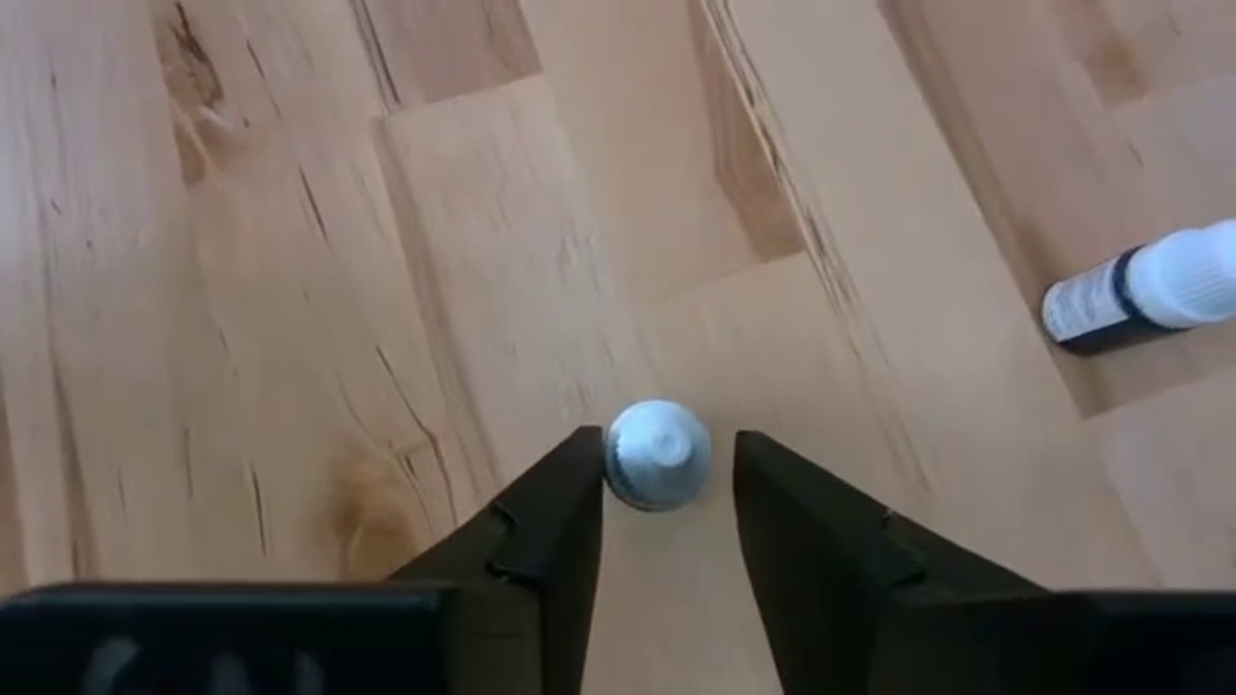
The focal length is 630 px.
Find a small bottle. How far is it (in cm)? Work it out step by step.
Location: (1155, 292)
Edge pixels: (1133, 249), (1156, 337)
Size in pixels = √((1156 - 1133)² + (337 - 249)²) = 91 px
True size ≈ 1.8 cm
Depth = focal length · true size / size in pixels = 630 · 1.8 / 91 = 12.5 cm
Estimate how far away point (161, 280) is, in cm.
13.8
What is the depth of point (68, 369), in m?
0.133
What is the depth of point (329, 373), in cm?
13.5
